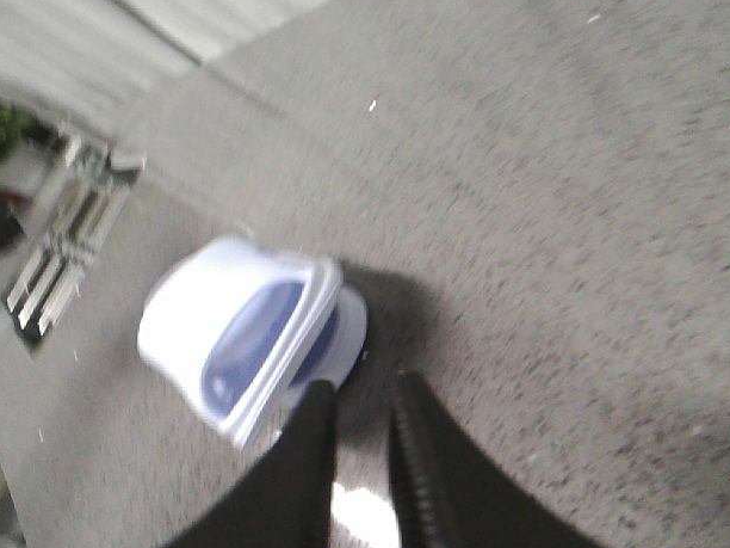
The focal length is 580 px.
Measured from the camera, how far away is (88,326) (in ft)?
2.345

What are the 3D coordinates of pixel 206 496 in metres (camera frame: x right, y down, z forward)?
(-0.101, 0.141, 0.379)

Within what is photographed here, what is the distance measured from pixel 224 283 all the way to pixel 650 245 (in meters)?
0.195

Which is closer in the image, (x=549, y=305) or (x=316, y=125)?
(x=549, y=305)

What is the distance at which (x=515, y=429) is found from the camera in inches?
9.65

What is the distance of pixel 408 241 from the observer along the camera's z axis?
0.350 m

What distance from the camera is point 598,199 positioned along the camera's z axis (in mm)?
268

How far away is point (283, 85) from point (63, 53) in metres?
0.745

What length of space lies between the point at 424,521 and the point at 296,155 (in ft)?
1.528

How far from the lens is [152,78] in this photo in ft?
3.551

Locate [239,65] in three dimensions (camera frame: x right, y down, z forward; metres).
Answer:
(-0.168, -0.279, 0.776)

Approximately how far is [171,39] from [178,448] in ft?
2.311

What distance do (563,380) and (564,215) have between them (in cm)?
8.1

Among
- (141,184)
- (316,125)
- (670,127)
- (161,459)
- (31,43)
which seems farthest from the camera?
(31,43)

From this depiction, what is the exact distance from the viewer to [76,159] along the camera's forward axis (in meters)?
1.097

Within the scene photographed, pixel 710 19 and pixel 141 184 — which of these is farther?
pixel 141 184

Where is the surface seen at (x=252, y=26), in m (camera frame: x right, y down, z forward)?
(-0.151, -0.331, 0.781)

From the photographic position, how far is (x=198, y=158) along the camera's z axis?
0.719 m

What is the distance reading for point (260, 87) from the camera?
26.54 inches

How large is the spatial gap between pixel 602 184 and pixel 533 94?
0.088m

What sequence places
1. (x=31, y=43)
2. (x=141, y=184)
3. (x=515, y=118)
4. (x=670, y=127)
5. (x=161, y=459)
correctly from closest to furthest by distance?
(x=670, y=127) < (x=515, y=118) < (x=161, y=459) < (x=141, y=184) < (x=31, y=43)

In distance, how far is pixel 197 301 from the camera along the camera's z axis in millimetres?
296

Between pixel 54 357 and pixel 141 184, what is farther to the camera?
pixel 141 184
